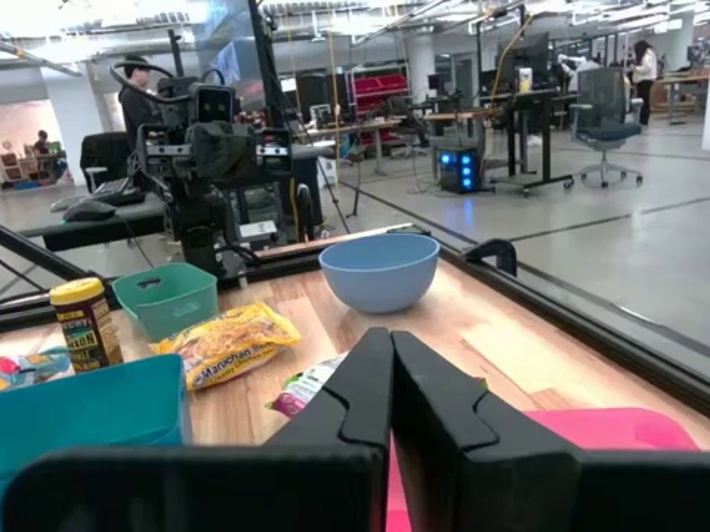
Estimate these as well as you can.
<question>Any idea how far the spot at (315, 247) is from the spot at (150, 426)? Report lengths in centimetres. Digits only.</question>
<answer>48.1</answer>
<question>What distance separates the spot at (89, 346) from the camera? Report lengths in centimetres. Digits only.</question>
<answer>48.6</answer>
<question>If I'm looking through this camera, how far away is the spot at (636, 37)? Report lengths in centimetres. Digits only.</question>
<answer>510.6</answer>
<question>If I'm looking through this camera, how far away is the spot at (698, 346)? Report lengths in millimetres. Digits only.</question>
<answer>2014</answer>
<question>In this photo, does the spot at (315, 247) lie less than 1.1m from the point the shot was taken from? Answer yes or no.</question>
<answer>yes</answer>
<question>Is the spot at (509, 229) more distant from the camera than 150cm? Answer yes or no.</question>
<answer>yes</answer>
